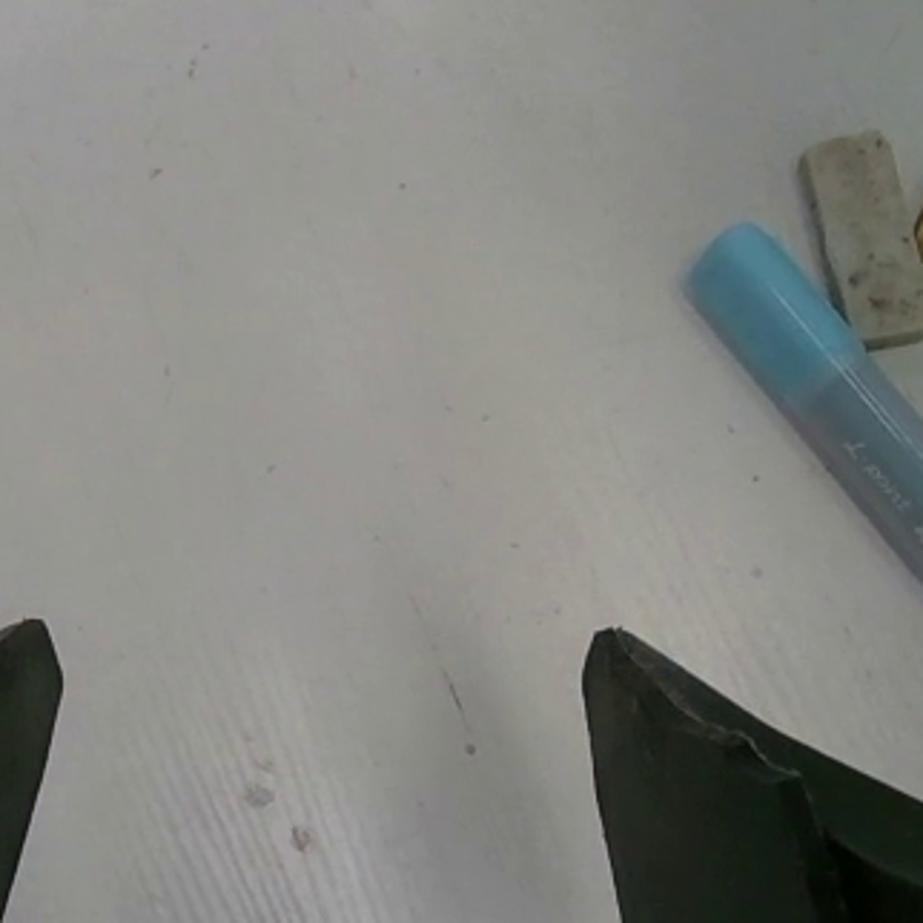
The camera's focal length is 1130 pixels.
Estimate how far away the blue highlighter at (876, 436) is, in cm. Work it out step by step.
Physical size: about 2.4 cm
Edge pixels: (831, 474), (913, 407)
Apparent size = sqrt((913 - 831)^2 + (474 - 407)^2) = 106 px
Distance from the camera = focal length * physical size / apparent size = 1130 * 2.4 / 106 = 25.6 cm
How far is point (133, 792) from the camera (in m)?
0.29
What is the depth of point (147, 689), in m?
0.29
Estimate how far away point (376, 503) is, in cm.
29.5
